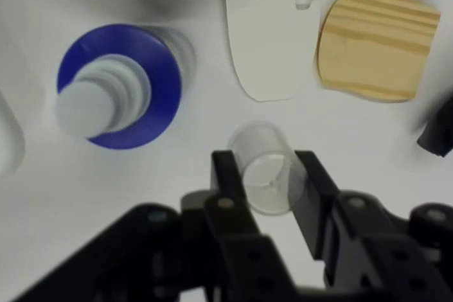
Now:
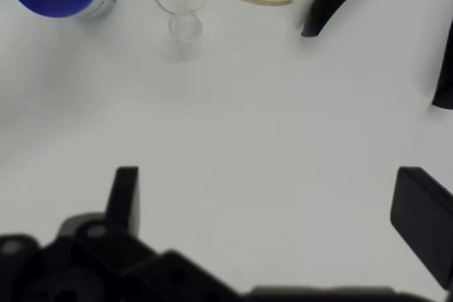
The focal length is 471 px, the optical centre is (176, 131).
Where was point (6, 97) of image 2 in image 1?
[55, 176]
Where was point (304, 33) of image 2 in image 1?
[422, 143]
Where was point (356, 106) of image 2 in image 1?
out of view
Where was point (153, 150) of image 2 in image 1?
hidden
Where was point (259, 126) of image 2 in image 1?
hidden
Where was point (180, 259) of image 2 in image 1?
on the gripper
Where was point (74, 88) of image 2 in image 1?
[132, 174]
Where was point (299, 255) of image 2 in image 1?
out of view
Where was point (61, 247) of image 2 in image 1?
on the gripper
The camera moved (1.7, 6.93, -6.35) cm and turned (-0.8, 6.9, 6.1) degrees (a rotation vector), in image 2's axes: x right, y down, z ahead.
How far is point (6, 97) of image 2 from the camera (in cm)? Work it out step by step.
In image 1: (55, 176)
Lens distortion: small
Without the rotation = (55, 176) rotated by (0.8, -6.9, -6.1) degrees = (-2, 187)
Disparity in y = 187 - 97 = 90 px
Pixels from centre = 187 - 131 = 56 px
Depth = (focal length * move down - pixels from centre * move ahead) / disparity = (471 * 6.93 - 56 * (-6.35)) / 90 = (3264.03 - (-355.6)) / 90 = 3619.63 / 90 = 40.2 cm
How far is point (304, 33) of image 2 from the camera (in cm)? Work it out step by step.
In image 1: (422, 143)
Lens distortion: small
Without the rotation = (422, 143) rotated by (0.8, -6.9, -6.1) degrees = (353, 114)
Disparity in y = 114 - 33 = 81 px
Pixels from centre = 114 - 131 = -17 px
Depth = (focal length * move down - pixels from centre * move ahead) / disparity = (471 * 6.93 - (-17) * (-6.35)) / 81 = (3264.03 - 107.95) / 81 = 3156.08 / 81 = 39.0 cm
